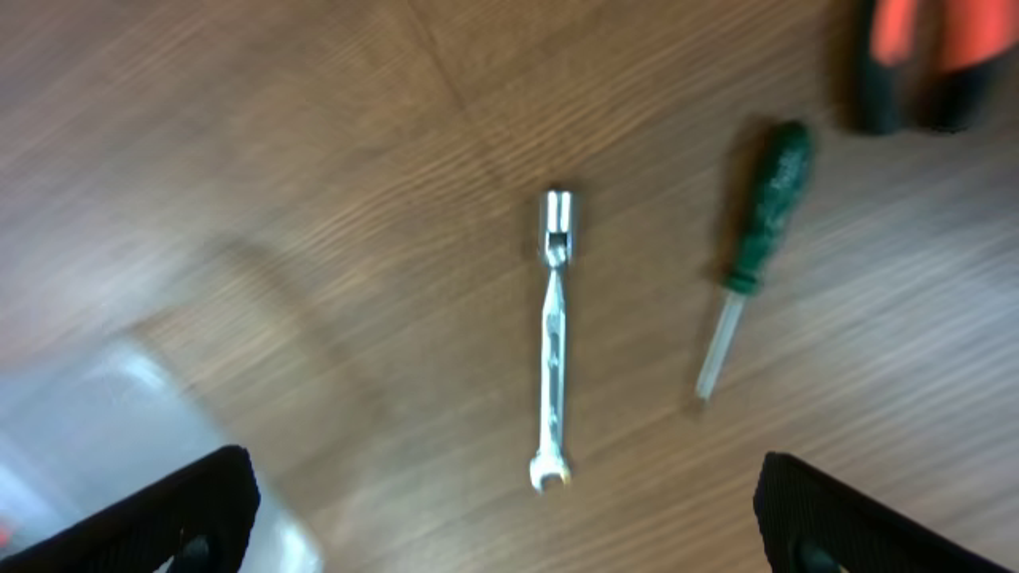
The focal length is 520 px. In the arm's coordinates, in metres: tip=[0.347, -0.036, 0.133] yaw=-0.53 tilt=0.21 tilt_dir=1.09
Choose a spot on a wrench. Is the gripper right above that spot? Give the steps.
Wrench: at (558, 201)
Where the gripper would land: (509, 290)
Gap right in the image: about 0.020 m
Gap up in the image: about 0.042 m
Image right, in the arm's axes = (cos(yaw), sin(yaw)) = (cos(-0.53), sin(-0.53)) = (0.863, -0.506)
Image up, in the arm's axes = (-sin(yaw), cos(yaw)) = (0.506, 0.863)
Move = gap right * image right + gap up * image up = 0.020 * (0.863, -0.506) + 0.042 * (0.506, 0.863) = (0.039, 0.026) m
Target = tip + move = (0.347, -0.036) + (0.039, 0.026) = (0.386, -0.010) m
Distance to move = sqrt(0.039^2 + 0.026^2) = 0.047 m
Lined up (within 0.02 m)? 0.047 >= 0.02, so no
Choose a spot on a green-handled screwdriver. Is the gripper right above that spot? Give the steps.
Green-handled screwdriver: at (784, 169)
Where the gripper would land: (509, 290)
Gap right in the image: about 0.111 m
Gap up in the image: about 0.056 m
Image right, in the arm's axes = (cos(yaw), sin(yaw)) = (cos(-0.53), sin(-0.53)) = (0.863, -0.506)
Image up, in the arm's axes = (-sin(yaw), cos(yaw)) = (0.506, 0.863)
Move = gap right * image right + gap up * image up = 0.111 * (0.863, -0.506) + 0.056 * (0.506, 0.863) = (0.124, -0.008) m
Target = tip + move = (0.347, -0.036) + (0.124, -0.008) = (0.471, -0.044) m
Distance to move = sqrt(0.124^2 + (-0.008)^2) = 0.124 m
Lined up (within 0.02 m)? 0.124 >= 0.02, so no
